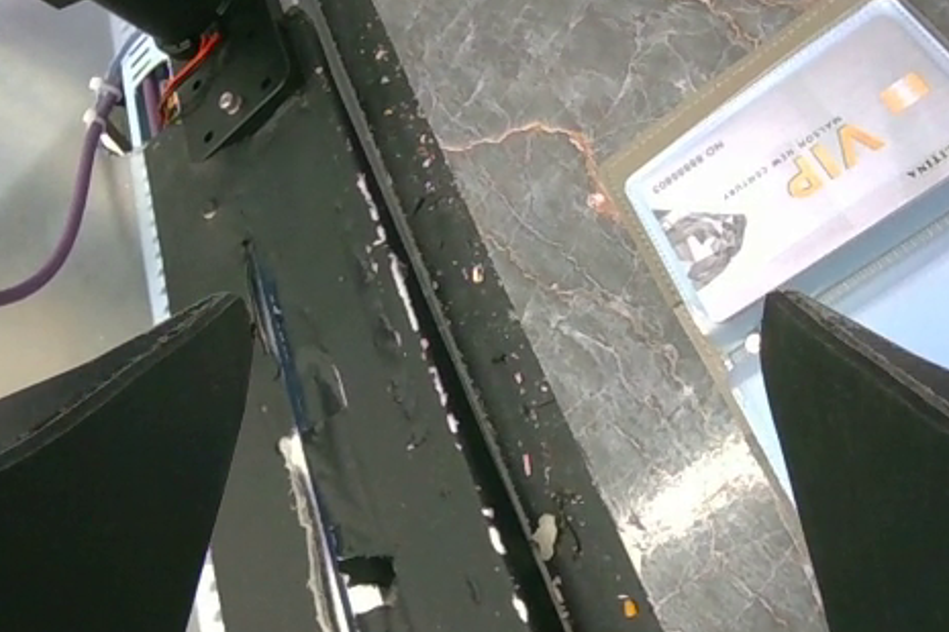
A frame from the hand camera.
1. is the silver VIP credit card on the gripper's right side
yes
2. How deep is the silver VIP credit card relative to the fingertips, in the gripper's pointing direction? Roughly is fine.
Close to 8 cm.
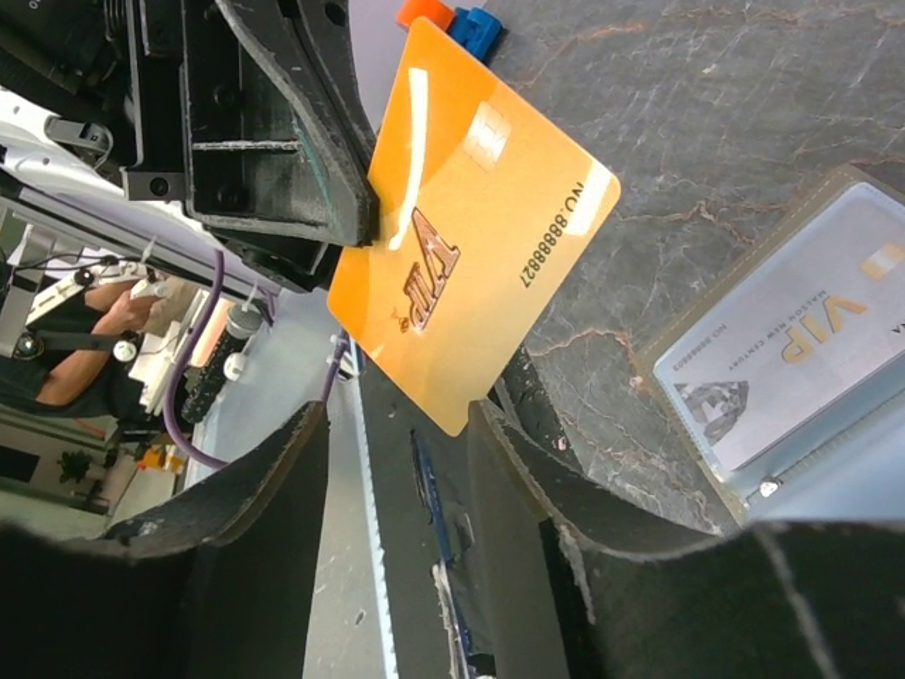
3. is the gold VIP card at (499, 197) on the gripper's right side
yes
